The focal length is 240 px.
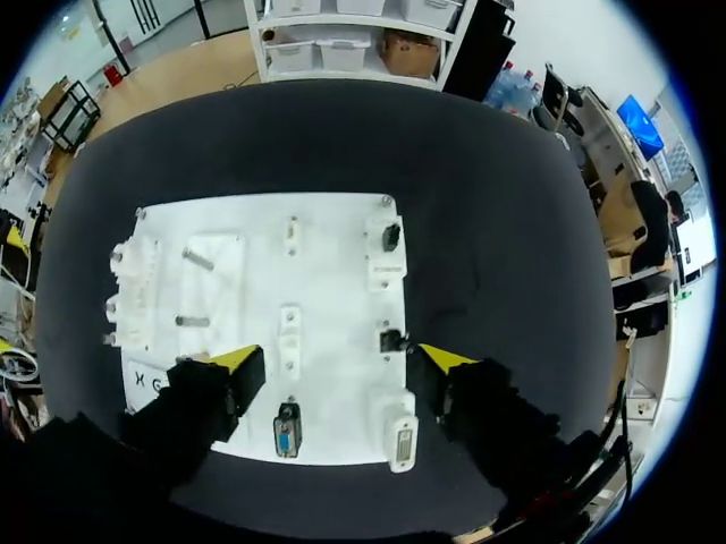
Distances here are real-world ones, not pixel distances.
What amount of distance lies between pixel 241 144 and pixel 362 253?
19.3cm

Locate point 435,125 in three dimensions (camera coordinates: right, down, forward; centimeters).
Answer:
(11.1, -18.3, 26.2)

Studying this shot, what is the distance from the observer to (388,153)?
0.792 ft

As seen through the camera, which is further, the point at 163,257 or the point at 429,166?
the point at 429,166

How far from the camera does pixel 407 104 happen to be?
0.269 meters

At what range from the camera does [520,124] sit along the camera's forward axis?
29.2 centimetres

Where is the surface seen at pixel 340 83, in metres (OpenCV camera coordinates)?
(-0.013, -0.263, 0.274)

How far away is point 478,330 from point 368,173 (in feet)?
0.619

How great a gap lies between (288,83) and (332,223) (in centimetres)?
25.2

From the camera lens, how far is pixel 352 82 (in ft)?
0.907

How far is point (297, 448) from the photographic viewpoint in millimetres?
127

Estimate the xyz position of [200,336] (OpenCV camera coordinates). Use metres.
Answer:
(-0.128, 0.061, 0.171)

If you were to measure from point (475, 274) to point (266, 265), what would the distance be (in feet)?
0.639

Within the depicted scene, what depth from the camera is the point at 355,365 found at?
0.179 m

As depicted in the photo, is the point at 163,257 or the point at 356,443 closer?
the point at 356,443

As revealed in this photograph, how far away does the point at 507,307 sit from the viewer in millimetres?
206

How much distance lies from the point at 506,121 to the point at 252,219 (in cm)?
41.4

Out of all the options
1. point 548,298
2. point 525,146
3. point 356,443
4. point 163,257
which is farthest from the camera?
point 525,146

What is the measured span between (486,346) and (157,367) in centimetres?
32.0

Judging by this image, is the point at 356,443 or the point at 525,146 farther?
the point at 525,146

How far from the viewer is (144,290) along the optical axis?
0.174 m

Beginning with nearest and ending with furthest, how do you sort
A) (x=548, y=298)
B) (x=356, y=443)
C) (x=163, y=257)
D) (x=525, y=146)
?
(x=356, y=443), (x=163, y=257), (x=548, y=298), (x=525, y=146)

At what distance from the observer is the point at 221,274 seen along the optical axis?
18.6 centimetres
